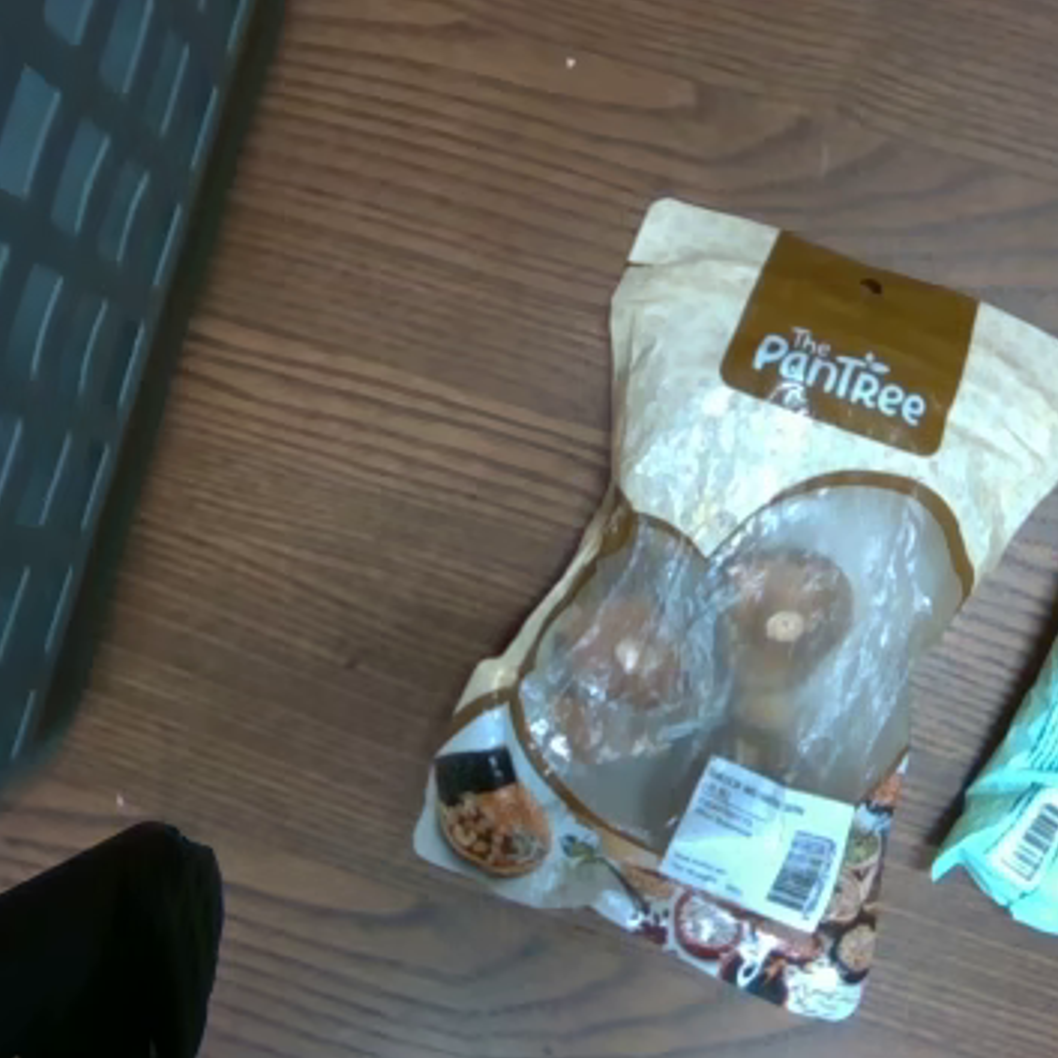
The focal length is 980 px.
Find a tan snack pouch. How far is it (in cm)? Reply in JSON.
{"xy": [663, 780], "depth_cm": 28.3}
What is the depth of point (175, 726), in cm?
31.7
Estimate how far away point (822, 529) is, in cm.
28.6
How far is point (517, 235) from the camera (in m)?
0.33
